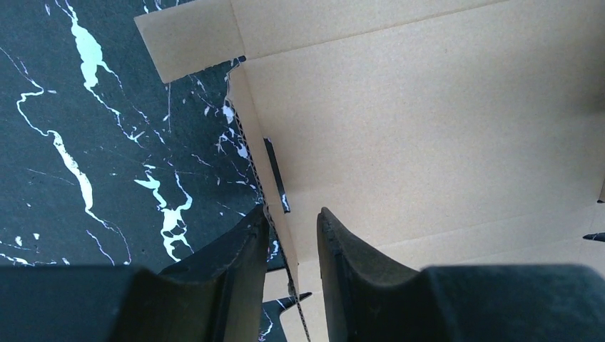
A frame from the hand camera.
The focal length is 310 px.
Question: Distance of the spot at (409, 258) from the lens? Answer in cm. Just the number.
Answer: 20.9

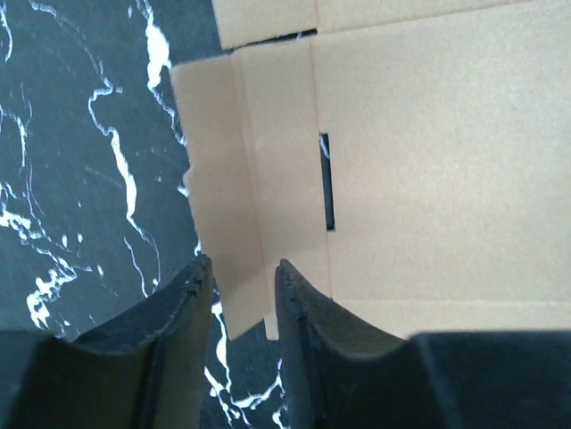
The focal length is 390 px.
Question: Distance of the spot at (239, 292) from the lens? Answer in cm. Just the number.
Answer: 19.8

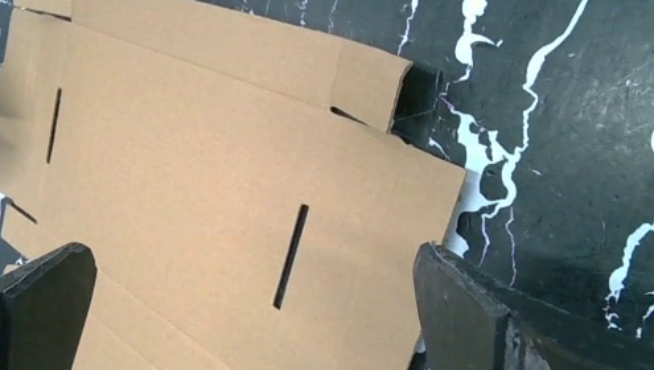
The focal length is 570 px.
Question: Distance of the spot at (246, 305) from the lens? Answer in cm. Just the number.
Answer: 26.3

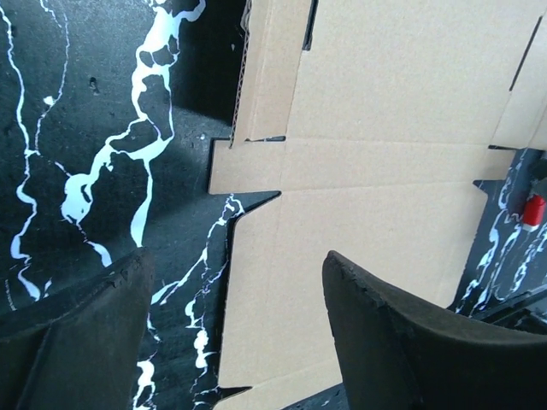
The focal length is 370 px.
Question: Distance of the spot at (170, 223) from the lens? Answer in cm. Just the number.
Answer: 16.9

